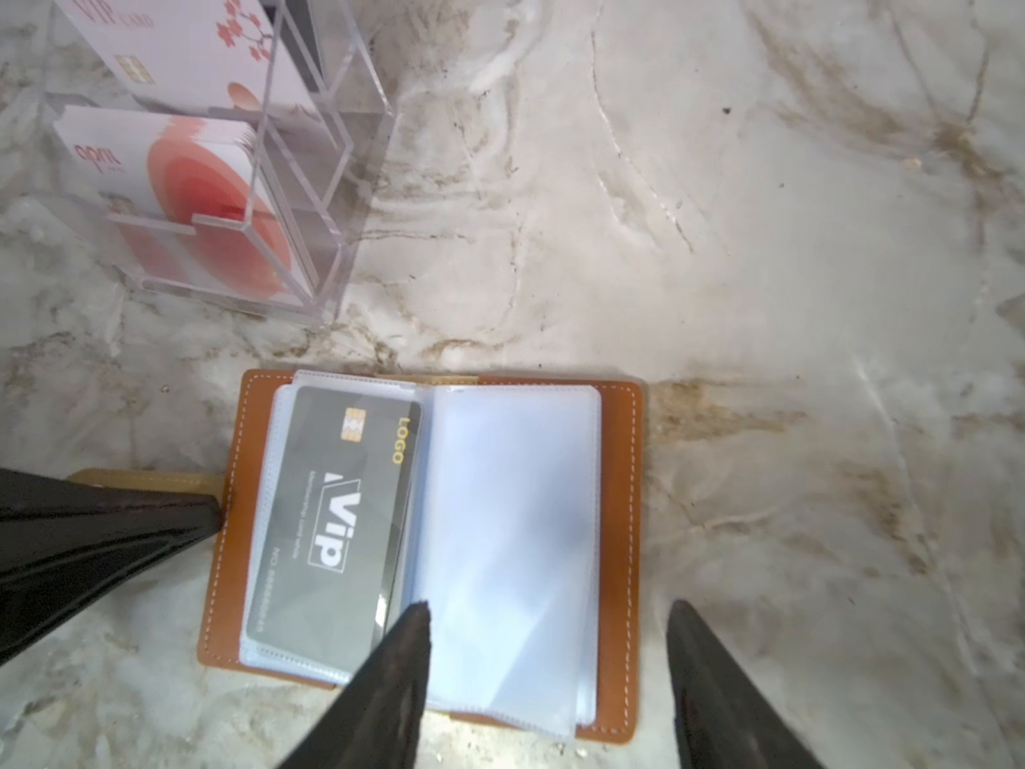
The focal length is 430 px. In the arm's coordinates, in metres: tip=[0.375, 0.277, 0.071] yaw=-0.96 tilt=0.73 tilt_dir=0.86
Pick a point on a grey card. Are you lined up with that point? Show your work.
Grey card: at (325, 578)
Going straight down, the gripper lands at: (572, 586)
Gap right in the image ~ -0.087 m
Gap up in the image ~ 0.000 m
Image right, in the arm's axes = (cos(yaw), sin(yaw)) = (cos(-0.96), sin(-0.96)) = (0.574, -0.819)
Image up, in the arm's axes = (-sin(yaw), cos(yaw)) = (0.819, 0.574)
Move = gap right * image right + gap up * image up = -0.087 * (0.574, -0.819) + 0.000 * (0.819, 0.574) = (-0.050, 0.071) m
New position = tip + move = (0.375, 0.277) + (-0.050, 0.071) = (0.325, 0.348) m
Distance to move = sqrt((-0.050)**2 + 0.071**2) = 0.087 m
Lined up (within 0.02 m)? 0.087 >= 0.02, so no
